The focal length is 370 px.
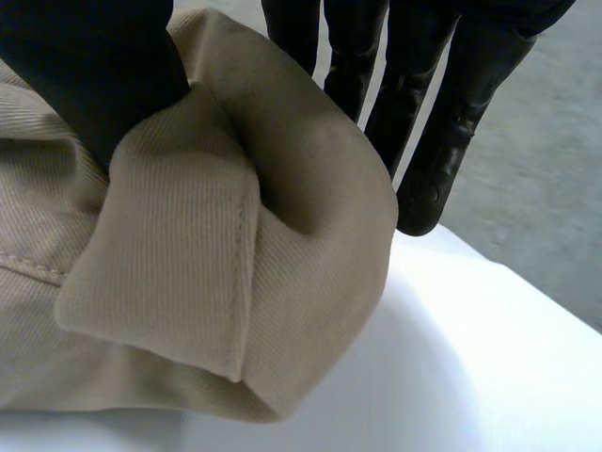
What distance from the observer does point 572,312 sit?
1.761ft

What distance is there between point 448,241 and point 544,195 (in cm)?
20.7

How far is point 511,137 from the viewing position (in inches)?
18.32

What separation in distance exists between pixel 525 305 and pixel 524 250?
1.064 feet

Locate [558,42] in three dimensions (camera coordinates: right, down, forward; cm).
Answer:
(30.8, -21.3, 43.4)

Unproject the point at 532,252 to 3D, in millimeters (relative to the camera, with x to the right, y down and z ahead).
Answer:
(326, 41, 510)

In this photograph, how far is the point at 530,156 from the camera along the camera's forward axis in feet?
1.55

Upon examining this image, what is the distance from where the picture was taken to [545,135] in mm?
464

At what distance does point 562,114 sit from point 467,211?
16.2 centimetres

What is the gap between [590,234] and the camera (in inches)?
19.74

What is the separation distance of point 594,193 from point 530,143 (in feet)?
0.38

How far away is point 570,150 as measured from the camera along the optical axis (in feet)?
1.54

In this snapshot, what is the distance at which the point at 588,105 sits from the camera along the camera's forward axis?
45.3cm

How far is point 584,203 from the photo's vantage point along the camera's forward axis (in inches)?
19.27

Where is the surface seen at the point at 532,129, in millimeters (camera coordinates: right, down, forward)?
(296, -118, 462)

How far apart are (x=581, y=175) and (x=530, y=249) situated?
0.371 feet

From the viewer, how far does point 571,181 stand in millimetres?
481
